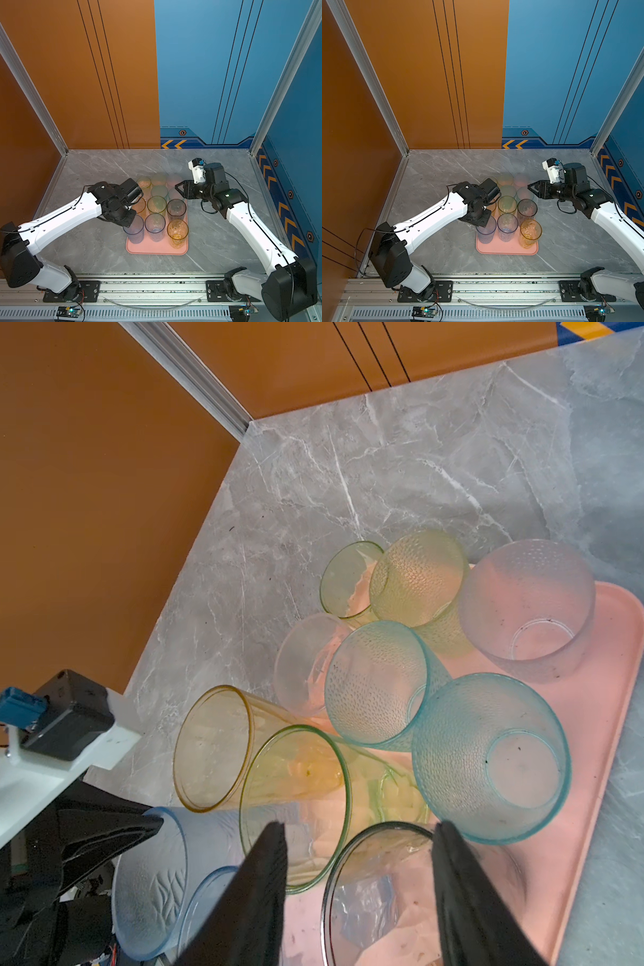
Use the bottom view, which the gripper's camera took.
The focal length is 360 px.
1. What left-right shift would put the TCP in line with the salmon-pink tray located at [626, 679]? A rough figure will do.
18 centimetres to the right
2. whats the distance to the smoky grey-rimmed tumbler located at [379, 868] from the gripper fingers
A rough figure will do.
12 centimetres
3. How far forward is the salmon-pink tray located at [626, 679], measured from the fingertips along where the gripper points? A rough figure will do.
16 centimetres
